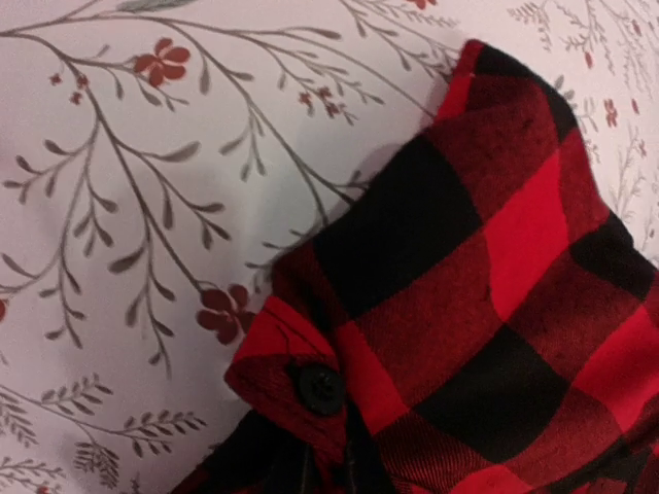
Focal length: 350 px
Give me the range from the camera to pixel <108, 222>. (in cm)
8.4 cm

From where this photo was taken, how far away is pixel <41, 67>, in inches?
2.8 in

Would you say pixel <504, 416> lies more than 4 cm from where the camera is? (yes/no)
yes

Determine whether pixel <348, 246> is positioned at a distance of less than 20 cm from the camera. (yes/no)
yes

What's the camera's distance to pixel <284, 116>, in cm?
9.5 cm

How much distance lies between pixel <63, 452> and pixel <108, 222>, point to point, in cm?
8.6 cm

